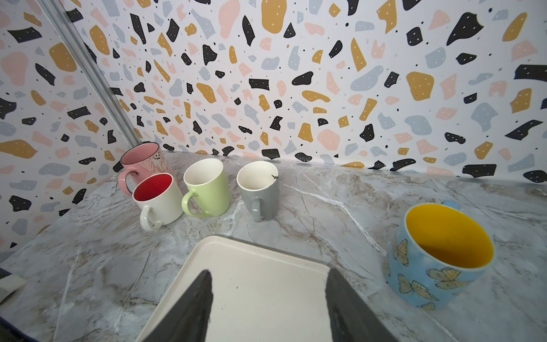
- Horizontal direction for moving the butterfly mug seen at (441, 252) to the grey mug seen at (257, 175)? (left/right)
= left
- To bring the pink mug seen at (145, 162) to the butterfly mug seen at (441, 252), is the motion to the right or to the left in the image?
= right
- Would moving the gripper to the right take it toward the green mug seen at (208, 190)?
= No.
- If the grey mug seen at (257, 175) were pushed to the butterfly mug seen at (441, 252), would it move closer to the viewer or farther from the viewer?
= closer
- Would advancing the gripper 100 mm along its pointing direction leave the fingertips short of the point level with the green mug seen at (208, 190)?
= Yes.
